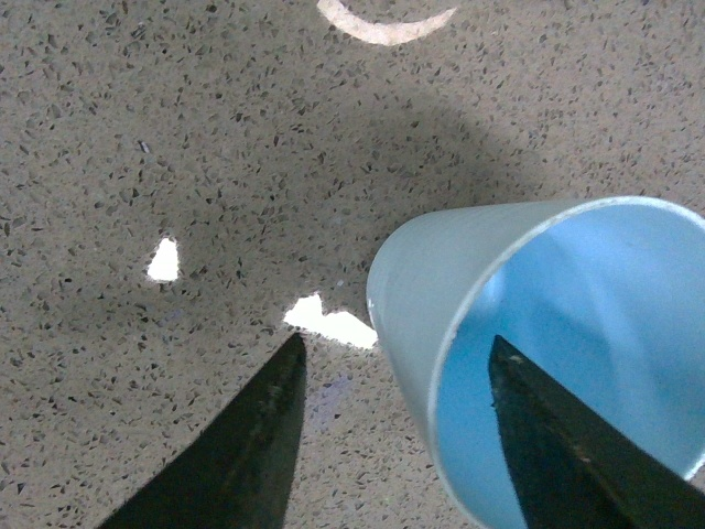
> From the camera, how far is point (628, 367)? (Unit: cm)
About 12 centimetres from the camera.
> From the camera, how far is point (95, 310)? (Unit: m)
About 0.14 metres from the camera.
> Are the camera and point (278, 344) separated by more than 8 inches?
nope
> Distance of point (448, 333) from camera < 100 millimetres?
yep
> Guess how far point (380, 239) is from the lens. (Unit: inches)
Depth: 6 inches.
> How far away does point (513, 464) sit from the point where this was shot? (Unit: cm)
8 centimetres or so.
